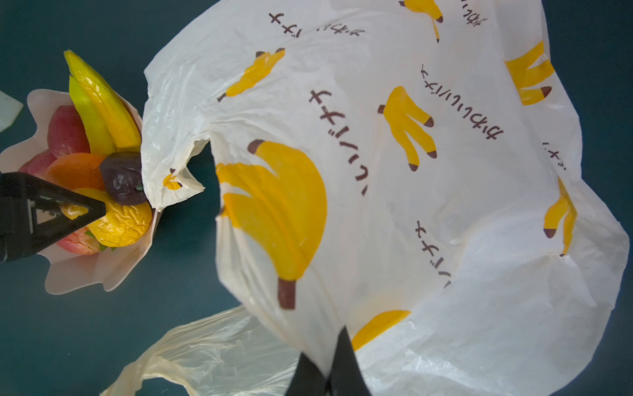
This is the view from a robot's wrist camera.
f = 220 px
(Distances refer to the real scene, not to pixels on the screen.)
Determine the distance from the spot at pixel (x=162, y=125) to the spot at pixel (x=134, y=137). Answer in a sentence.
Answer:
I'd say 13.2 centimeters.
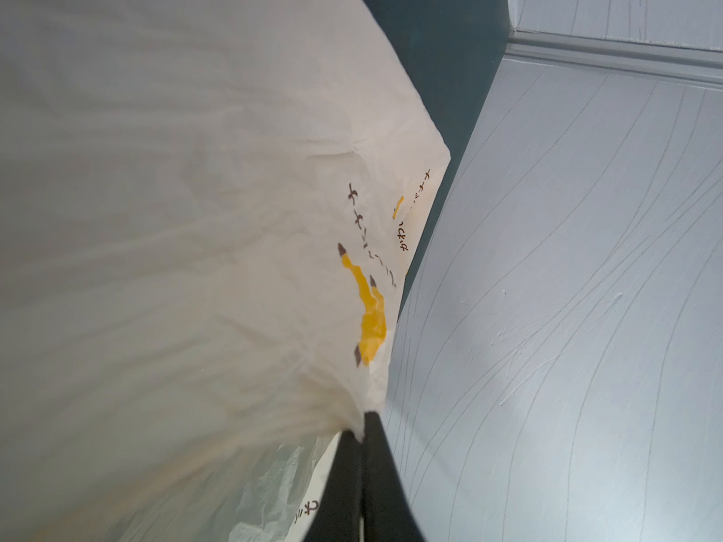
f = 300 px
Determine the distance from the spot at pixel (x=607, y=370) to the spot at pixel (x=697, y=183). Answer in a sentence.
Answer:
I'd say 29.6 centimeters.
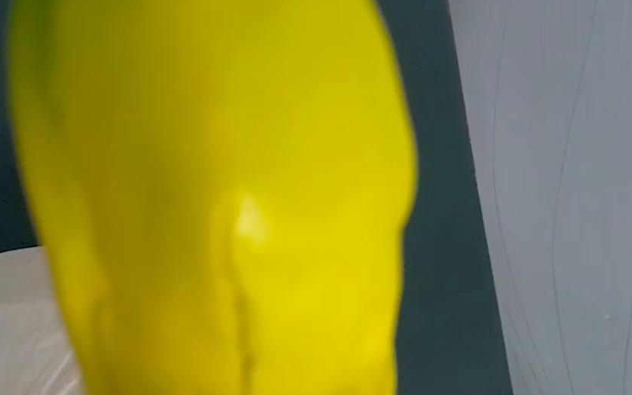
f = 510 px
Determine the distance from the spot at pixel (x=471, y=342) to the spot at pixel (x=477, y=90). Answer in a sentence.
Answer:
I'd say 30.7 centimeters.
